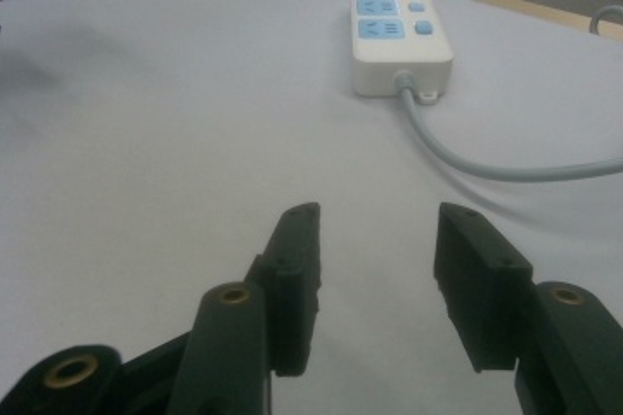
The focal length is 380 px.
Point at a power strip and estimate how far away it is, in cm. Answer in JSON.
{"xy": [398, 35], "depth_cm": 28.1}
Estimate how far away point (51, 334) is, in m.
0.16
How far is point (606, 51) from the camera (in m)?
0.33
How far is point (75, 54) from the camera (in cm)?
32.4
